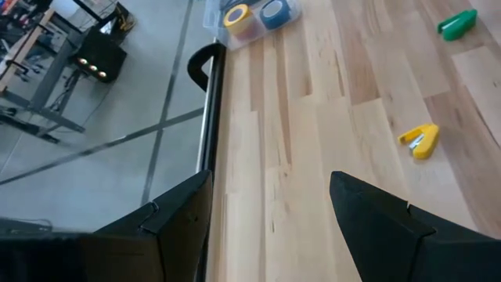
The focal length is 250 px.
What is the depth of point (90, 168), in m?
2.490
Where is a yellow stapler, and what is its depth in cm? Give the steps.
Position in the image: (423, 135)
Edges: (411, 149), (435, 125)
Span in pixels = sqrt((435 - 411)^2 + (149 - 125)^2) = 34 px
Physical span ≈ 3.7 cm
Distance = focal length * physical span / span in pixels = 250 * 3.7 / 34 = 27.2 cm
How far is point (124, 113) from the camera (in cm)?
264.0
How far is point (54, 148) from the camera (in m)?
3.142
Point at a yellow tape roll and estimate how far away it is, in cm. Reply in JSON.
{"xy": [239, 19], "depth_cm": 51.7}
